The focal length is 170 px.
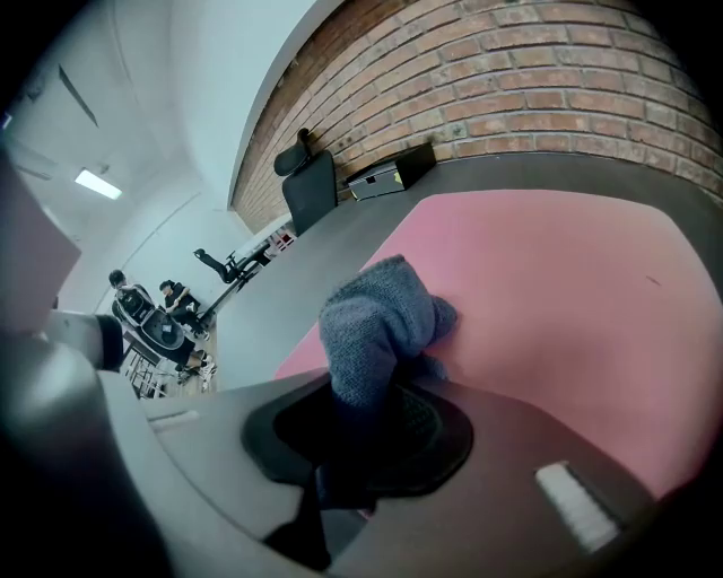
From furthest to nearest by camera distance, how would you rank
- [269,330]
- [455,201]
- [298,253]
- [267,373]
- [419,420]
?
[298,253] > [455,201] > [269,330] > [267,373] > [419,420]

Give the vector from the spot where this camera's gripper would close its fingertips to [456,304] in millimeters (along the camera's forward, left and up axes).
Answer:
(23, -88, 34)

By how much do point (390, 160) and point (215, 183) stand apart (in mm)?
3224

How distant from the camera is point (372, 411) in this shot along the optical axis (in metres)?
0.077

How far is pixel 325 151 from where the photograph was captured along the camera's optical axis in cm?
64.4

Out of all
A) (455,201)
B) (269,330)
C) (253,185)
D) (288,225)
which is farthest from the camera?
(253,185)

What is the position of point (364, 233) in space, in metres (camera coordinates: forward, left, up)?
(0.318, -0.010, 0.092)

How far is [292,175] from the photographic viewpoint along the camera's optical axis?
0.886m

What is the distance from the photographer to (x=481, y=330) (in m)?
0.105

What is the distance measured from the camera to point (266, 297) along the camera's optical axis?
0.314 meters

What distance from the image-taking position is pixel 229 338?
0.269 meters

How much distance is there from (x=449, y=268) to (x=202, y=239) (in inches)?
177.34

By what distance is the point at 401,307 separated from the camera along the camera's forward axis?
9.4 centimetres

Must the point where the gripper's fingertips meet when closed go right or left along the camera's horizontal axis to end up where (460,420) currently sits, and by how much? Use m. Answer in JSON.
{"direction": "right", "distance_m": 0.042}

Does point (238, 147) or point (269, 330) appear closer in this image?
point (269, 330)

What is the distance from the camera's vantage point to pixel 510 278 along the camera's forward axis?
0.119 metres

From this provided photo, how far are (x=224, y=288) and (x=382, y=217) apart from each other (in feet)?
14.365

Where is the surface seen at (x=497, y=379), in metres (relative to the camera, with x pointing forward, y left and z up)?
(0.079, -0.085, -0.060)

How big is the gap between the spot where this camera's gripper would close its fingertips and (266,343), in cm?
16.1

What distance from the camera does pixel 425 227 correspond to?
0.234m

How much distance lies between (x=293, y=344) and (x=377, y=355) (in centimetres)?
13.9

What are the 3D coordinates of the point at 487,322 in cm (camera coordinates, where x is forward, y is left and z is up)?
(10.7, -9.5, -3.0)

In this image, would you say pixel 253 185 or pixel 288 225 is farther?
pixel 253 185

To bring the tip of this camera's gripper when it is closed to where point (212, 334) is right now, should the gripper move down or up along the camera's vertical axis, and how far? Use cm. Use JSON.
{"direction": "down", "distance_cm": 101.4}

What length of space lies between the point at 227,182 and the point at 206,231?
6.630 feet

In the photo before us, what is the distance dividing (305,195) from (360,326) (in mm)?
970

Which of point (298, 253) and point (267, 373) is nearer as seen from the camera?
point (267, 373)
